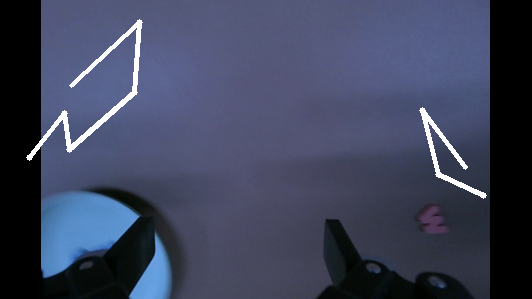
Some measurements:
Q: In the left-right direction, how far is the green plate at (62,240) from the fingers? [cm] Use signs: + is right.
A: -24.2
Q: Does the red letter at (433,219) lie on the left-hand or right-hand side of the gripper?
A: right
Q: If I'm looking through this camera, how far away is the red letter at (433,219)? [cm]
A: 34.1
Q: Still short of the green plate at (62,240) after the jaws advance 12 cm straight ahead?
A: yes
